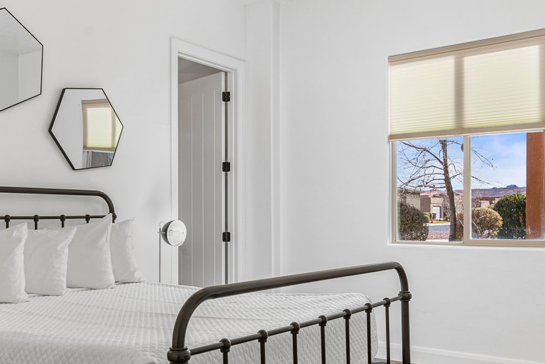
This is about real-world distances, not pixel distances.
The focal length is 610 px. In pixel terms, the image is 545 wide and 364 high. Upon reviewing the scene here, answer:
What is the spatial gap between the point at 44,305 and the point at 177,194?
2.09 m

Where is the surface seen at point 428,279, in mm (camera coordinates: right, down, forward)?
(1063, 679, 4170)

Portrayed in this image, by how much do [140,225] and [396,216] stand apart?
1.82 metres

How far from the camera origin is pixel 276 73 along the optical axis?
498cm

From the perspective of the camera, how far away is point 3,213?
3254 mm

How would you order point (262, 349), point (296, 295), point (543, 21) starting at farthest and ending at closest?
point (543, 21) → point (296, 295) → point (262, 349)

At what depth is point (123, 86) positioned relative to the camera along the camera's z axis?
403 centimetres

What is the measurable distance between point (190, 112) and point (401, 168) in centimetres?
190

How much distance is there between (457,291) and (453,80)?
1410 millimetres

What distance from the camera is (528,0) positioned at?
3931 mm

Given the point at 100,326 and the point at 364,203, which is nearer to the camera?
the point at 100,326

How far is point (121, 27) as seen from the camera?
13.3 feet

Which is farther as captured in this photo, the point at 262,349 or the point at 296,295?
the point at 296,295

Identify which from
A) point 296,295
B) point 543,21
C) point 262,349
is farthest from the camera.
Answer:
point 543,21

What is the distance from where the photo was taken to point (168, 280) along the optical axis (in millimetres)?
4198

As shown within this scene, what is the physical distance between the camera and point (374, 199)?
4.44 metres

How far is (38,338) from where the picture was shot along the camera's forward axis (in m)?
1.84

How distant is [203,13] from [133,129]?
1166 mm

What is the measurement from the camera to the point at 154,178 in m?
4.20

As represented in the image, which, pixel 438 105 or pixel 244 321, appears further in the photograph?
pixel 438 105

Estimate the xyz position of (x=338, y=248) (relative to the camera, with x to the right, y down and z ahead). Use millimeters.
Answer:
(489, 511, 4574)

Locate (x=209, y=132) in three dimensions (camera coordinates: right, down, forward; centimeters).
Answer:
(-53, -39, 512)

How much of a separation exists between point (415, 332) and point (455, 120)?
4.80 feet
